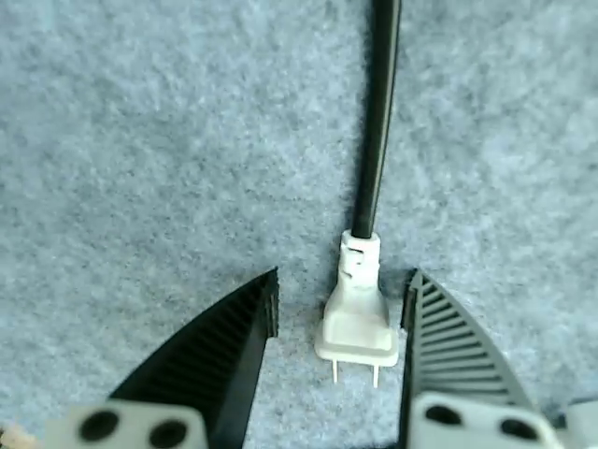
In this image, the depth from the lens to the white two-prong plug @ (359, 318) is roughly 14 cm.
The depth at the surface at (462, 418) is 7 cm.
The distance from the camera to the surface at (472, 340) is 10 cm.
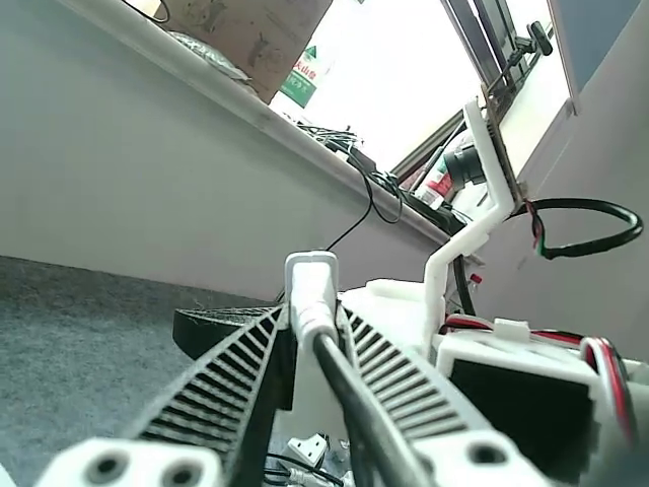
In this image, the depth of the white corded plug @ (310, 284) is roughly 13 cm.
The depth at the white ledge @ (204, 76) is 49 cm.
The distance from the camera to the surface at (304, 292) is 13 cm.
